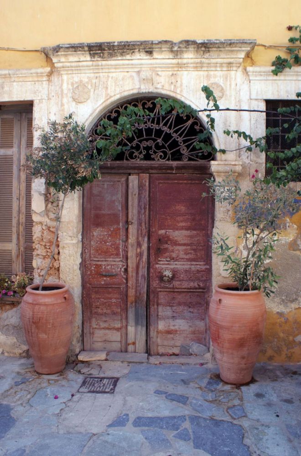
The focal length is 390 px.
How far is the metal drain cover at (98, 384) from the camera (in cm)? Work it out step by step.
Endpoints: (81, 384), (116, 385)
Real size ~ 35.1 cm
Apparent size = sqrt((116 - 81)**2 + (385 - 384)**2) = 35 px
Distance from the camera = focal length * real size / apparent size = 390 * 35.1 / 35 = 391.1 cm
